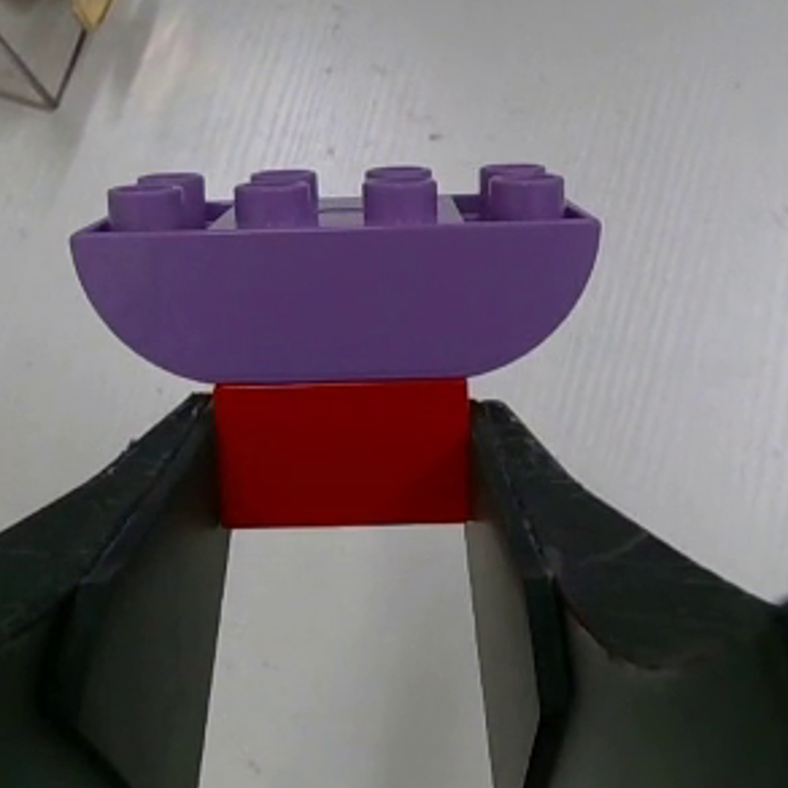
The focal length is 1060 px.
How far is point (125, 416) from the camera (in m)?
0.333
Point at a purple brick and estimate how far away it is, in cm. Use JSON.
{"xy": [338, 287], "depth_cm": 12.8}
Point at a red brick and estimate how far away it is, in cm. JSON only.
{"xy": [344, 468], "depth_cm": 13.4}
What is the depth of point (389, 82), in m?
0.358
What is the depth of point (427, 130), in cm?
35.4
